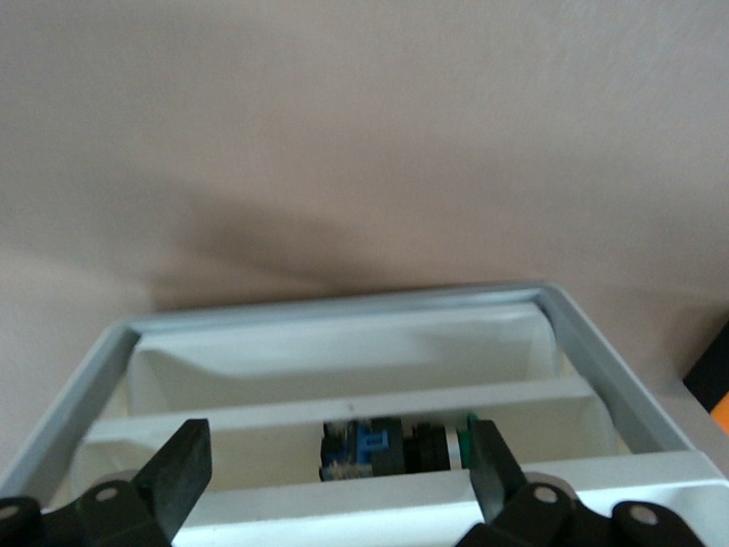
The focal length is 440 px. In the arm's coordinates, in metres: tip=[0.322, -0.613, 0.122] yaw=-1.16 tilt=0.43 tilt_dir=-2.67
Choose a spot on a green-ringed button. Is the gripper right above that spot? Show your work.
Green-ringed button: at (393, 448)
Spot straight below the gripper: (344, 273)
Error right in the picture ≈ 0.022 m
Error up in the picture ≈ -0.034 m
Picture right, in the arm's axes = (cos(yaw), sin(yaw)) = (cos(-1.16), sin(-1.16)) = (0.399, -0.917)
Picture up, in the arm's axes = (-sin(yaw), cos(yaw)) = (0.917, 0.399)
Move = error right × picture right + error up × picture up = 0.022 × (0.399, -0.917) + (-0.034) × (0.917, 0.399) = (-0.022, -0.034) m
Goal = tip + move = (0.322, -0.613) + (-0.022, -0.034) = (0.300, -0.647) m
Length of the move = √((-0.022)² + (-0.034)²) = 0.040 m
Lined up (within 0.02 m)? 0.040 ≥ 0.02, so no
